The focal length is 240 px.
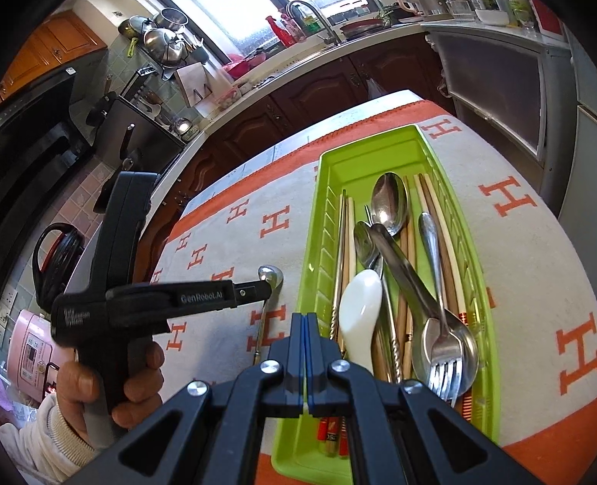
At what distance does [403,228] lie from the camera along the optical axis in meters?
0.187

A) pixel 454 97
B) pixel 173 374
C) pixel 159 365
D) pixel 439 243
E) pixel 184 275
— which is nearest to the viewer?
pixel 159 365

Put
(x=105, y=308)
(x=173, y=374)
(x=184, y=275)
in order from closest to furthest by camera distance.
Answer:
(x=105, y=308)
(x=173, y=374)
(x=184, y=275)

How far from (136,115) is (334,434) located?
46.22 inches

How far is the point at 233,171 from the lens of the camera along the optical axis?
576mm

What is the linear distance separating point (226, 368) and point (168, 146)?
3.417 feet

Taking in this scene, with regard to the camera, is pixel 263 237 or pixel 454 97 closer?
pixel 263 237

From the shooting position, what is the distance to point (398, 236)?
0.623 feet

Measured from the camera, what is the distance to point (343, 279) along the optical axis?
7.54 inches

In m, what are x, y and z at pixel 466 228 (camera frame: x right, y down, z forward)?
(0.101, -0.010, 0.115)

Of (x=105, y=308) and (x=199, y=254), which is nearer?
(x=105, y=308)

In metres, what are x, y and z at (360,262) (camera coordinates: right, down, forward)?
(0.054, 0.017, 0.199)

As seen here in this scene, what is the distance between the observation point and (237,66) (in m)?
1.141

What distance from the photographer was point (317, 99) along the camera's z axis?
852mm

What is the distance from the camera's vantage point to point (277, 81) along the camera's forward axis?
79.0cm

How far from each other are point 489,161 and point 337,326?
233mm

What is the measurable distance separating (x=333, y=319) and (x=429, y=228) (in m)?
0.108

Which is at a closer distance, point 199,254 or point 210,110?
point 199,254

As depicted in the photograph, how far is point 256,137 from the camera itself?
0.991 m

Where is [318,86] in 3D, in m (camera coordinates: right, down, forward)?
(0.079, -0.642, 0.807)

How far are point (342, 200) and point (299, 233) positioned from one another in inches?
2.50

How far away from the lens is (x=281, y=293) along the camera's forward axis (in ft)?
0.761

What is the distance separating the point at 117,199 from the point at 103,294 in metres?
0.056
